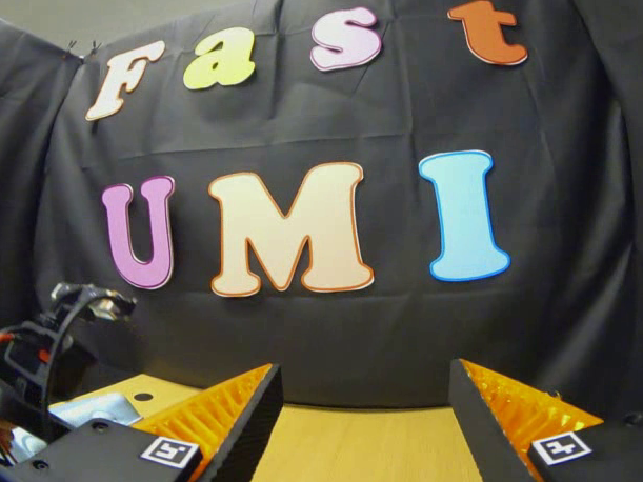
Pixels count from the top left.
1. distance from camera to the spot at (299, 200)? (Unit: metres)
0.725 metres.
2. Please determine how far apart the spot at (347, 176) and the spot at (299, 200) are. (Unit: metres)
0.121 metres.
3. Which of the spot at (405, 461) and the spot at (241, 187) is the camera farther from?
The spot at (241, 187).
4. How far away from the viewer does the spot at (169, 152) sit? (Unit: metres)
0.784 metres.
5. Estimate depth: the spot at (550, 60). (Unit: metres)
0.606 metres.
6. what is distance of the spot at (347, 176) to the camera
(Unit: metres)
0.712 metres.
